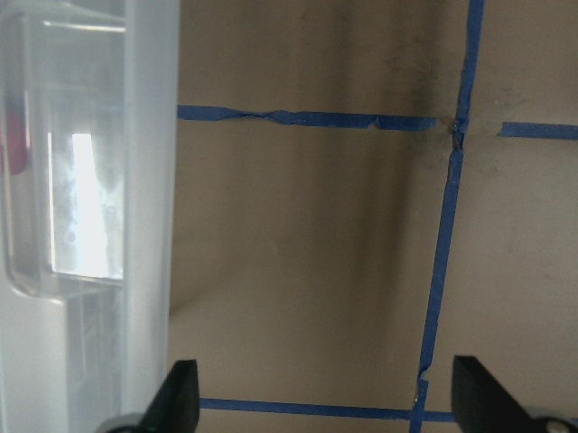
Taking point <202, 43> as the closer one, how much farther is point <269, 410> in cm? A rough figure will do. Just the number.

7

Report the depth value at point <197, 64>. Report lengths in cm. A rough figure will do. Just the number.

29

Report the depth value at point <446, 96>. Report lengths in cm. A rough figure will do. Just the number.

29

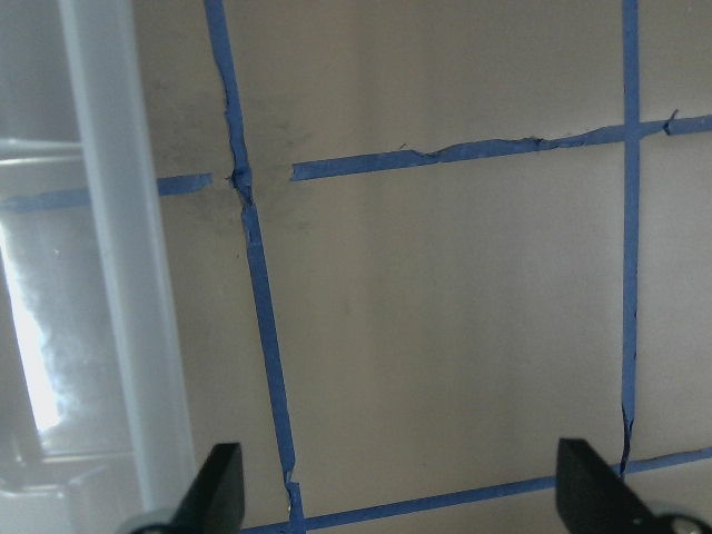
Report the depth value at point <269, 108>. Report lengths in cm. A rough figure will do. Just the number.

30

Report the depth value at point <98, 58>. Report lengths in cm. A rough figure will do. Just the number.

28

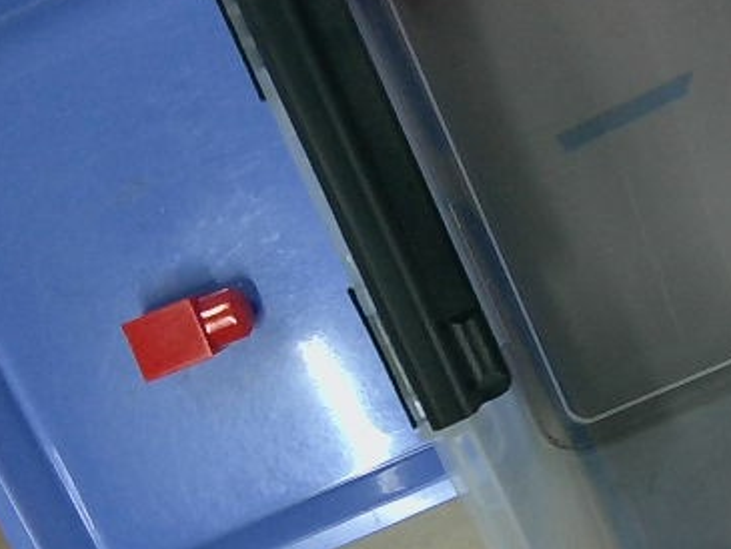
Report the depth value at point <471, 127>. Report lengths in cm. A rough figure will do. Just the number.

46

Report the depth value at point <235, 495>. Report lengths in cm. A rough figure will do. Just the number.

50

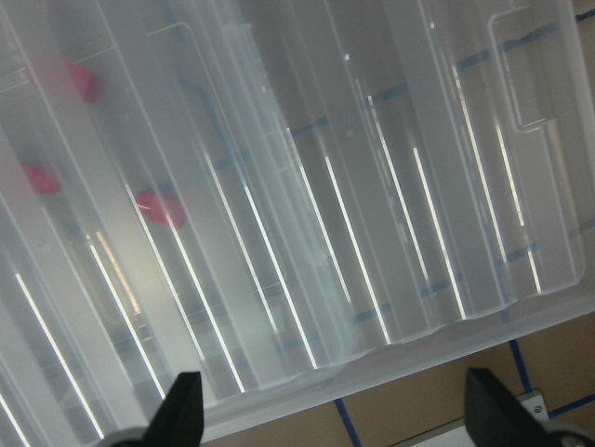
Report the depth value at point <131, 345>. Report lengths in cm. A rough figure will do. Just the number.

36

Report the depth value at point <355, 325>. Report lengths in cm. A rough figure will do. Just the number.

36

